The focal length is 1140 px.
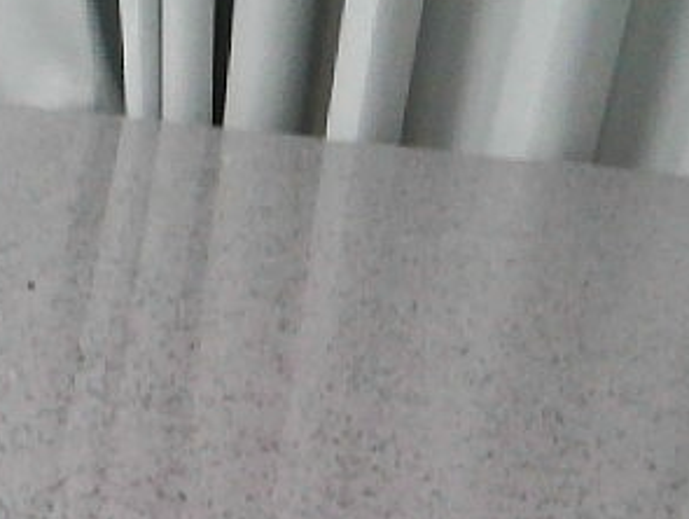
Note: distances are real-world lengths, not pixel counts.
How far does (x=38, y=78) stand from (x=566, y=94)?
31.1 cm

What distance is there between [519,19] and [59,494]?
472 millimetres

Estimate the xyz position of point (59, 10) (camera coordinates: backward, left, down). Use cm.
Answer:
(-67.3, 16.7, -14.6)

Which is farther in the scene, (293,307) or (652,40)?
(652,40)

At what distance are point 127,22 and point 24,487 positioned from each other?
426 mm

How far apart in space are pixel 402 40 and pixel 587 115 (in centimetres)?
11.8

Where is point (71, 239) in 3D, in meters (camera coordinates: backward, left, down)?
(-0.463, 0.112, -0.008)

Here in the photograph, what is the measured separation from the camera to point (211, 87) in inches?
26.98

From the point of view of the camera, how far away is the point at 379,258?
48.9cm

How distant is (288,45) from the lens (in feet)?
2.240

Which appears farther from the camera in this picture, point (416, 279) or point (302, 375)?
point (416, 279)

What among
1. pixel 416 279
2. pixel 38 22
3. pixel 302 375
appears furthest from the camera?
pixel 38 22

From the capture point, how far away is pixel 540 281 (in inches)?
19.16

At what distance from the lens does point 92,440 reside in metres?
0.312

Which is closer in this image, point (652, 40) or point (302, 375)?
point (302, 375)

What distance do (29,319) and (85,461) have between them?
0.313 feet

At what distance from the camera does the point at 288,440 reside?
32.9 centimetres

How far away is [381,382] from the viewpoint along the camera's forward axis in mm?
375

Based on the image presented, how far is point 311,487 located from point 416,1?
432mm

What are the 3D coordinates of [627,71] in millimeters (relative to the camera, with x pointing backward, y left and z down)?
(-704, -164, -109)

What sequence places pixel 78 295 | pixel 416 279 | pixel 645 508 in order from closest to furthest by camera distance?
1. pixel 645 508
2. pixel 78 295
3. pixel 416 279

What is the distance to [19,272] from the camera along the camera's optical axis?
422mm

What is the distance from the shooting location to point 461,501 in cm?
31.1
